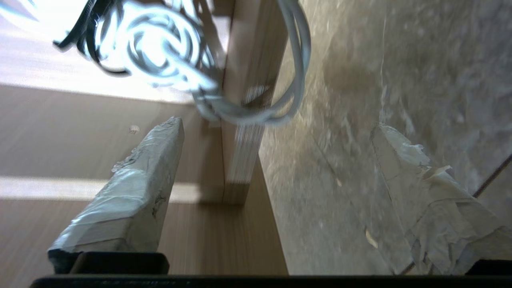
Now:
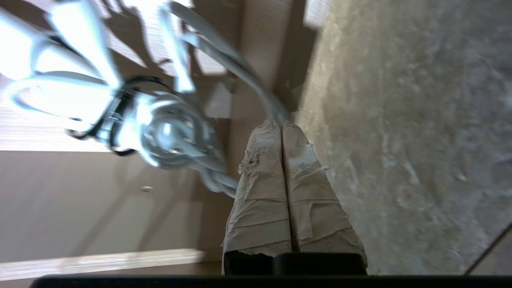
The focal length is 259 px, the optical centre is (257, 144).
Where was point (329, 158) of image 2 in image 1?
[326, 120]
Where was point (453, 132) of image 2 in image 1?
[455, 72]
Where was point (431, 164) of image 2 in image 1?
[429, 110]
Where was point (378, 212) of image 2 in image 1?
[370, 168]
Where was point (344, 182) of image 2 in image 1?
[339, 143]
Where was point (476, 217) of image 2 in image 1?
[470, 159]
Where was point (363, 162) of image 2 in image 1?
[359, 119]
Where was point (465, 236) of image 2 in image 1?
[456, 180]
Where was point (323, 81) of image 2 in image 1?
[326, 42]
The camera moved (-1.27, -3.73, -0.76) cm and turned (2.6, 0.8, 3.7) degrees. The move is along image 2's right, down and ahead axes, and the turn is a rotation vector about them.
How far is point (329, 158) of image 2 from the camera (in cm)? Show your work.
Same point in image 1: (326, 120)
Lens distortion: small
Corrected for the turn = (326, 120) rotated by (-2.6, -0.8, -3.7) degrees = (321, 128)
Parallax in y = 128 − 158 = -30 px
Pixels from centre = 128 − 144 = -16 px
Depth = (focal length × move down − pixels from centre × move ahead) / parallax = (259 × (-3.73) − (-16) × (-0.76)) / (-30) = (-966.07 − 12.16) / (-30) = -978.23 / (-30) = 32.6 cm
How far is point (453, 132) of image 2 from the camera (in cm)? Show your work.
Same point in image 1: (455, 72)
Lens distortion: small
Corrected for the turn = (455, 72) rotated by (-2.6, -0.8, -3.7) degrees = (442, 73)
Parallax in y = 73 − 132 = -59 px
Pixels from centre = 73 − 144 = -71 px
Depth = (focal length × move down − pixels from centre × move ahead) / parallax = (259 × (-3.73) − (-71) × (-0.76)) / (-59) = (-966.07 − 53.96) / (-59) = -1020.03 / (-59) = 17.3 cm
